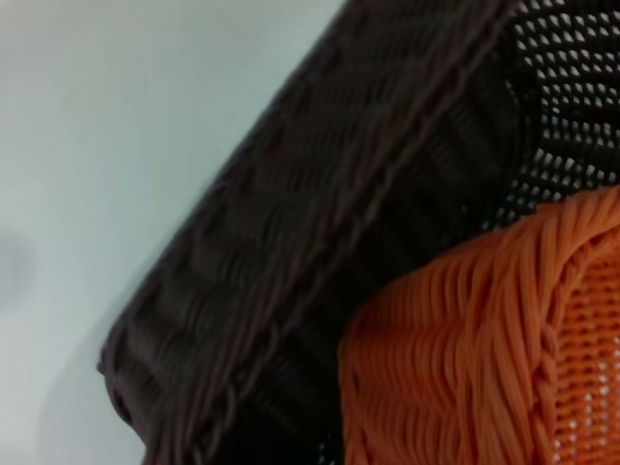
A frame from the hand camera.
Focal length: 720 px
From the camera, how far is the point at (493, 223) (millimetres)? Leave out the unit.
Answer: 384
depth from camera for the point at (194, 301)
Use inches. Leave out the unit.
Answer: 9.1
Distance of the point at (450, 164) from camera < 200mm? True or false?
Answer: false
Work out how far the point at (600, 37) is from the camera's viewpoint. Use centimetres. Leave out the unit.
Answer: 34.0
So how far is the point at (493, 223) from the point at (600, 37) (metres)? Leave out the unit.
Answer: 0.103
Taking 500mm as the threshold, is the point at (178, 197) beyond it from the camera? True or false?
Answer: false
